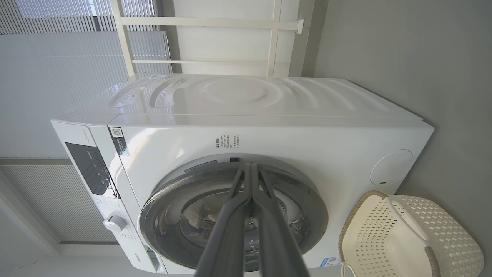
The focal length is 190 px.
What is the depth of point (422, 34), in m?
0.42
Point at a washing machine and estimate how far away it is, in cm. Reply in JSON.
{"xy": [161, 137], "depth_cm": 35.7}
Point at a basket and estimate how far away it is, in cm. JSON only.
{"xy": [404, 239], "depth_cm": 49.3}
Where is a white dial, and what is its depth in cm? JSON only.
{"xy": [115, 223], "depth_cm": 47.2}
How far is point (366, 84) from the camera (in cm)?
61.6
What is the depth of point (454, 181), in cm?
36.0
